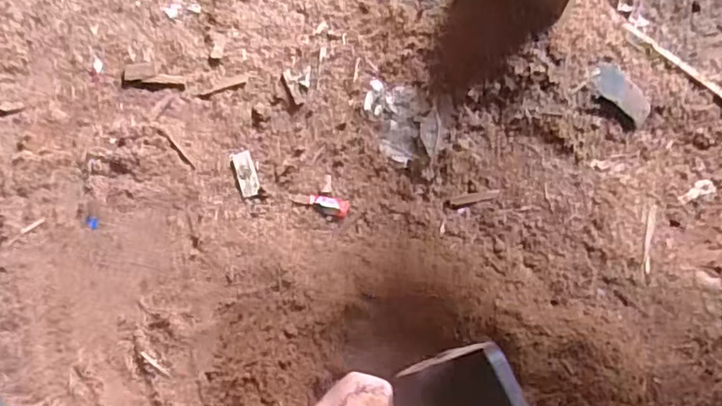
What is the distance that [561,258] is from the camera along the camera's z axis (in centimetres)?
68.5

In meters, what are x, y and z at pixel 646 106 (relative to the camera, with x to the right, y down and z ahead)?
(0.359, -0.121, 0.770)

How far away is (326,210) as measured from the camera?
69.9 centimetres

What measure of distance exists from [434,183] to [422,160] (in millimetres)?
32

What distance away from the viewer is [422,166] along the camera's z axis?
724 millimetres

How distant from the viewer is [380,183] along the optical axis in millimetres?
715

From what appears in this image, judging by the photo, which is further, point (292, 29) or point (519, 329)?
point (292, 29)

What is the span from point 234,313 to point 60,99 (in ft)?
1.290

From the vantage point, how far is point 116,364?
24.83 inches

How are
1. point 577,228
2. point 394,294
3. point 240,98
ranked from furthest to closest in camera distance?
point 240,98 > point 577,228 > point 394,294

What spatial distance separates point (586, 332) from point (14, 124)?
2.412ft

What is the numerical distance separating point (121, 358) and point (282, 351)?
181mm

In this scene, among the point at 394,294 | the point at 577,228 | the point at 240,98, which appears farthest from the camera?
the point at 240,98

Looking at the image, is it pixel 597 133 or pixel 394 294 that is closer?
pixel 394 294

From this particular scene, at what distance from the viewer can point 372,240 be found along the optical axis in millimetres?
672

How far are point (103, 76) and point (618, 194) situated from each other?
677 mm

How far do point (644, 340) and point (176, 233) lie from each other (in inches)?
20.97

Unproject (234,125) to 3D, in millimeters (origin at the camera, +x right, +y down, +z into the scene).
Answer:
(-165, -101, 768)

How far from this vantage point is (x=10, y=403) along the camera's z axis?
0.610 metres

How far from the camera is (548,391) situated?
0.623m

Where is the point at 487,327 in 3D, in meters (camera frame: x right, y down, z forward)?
(0.133, 0.131, 0.636)

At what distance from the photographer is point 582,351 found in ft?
2.056
